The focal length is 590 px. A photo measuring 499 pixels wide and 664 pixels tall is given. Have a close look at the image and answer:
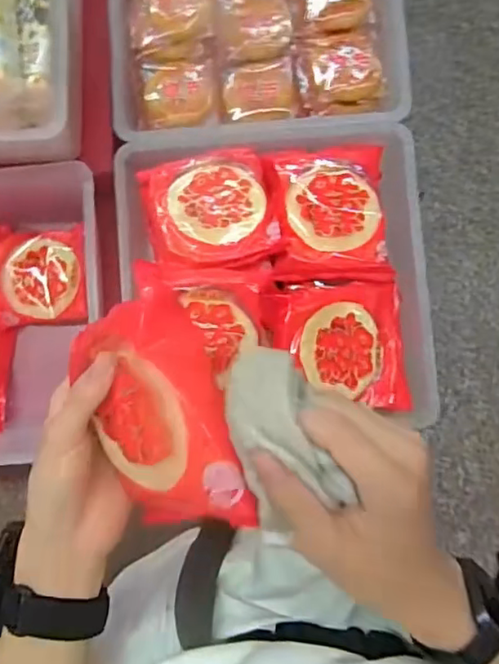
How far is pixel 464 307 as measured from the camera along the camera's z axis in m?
1.472

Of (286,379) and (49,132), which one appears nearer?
(286,379)

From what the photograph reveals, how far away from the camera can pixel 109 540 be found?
1.232 ft

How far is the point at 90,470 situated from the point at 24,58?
1.150ft

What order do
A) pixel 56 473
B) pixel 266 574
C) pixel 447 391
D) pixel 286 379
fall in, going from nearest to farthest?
pixel 286 379 → pixel 56 473 → pixel 266 574 → pixel 447 391

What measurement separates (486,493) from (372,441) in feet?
4.259

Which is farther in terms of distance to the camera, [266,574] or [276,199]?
[276,199]

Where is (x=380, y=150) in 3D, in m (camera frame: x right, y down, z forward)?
(0.132, -0.186, 0.601)

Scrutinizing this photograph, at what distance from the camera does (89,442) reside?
36.5 cm

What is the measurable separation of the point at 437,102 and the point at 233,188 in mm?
1093

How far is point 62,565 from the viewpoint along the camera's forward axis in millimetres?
358

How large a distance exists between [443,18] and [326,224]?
115.9 cm

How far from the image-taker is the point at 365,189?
58.8 cm

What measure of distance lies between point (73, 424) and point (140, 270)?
0.211m

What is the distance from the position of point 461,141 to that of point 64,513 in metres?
1.415

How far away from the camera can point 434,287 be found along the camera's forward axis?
1476 mm

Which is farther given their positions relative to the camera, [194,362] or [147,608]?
[147,608]

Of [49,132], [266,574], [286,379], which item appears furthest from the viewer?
[49,132]

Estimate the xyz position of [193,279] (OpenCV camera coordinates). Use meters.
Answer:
(-0.051, -0.048, 0.529)

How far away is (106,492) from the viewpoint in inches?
14.76

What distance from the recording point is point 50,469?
0.350 metres

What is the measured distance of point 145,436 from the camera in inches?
13.18

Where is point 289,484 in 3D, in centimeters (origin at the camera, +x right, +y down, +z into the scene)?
(1.9, 7.3, 29.2)
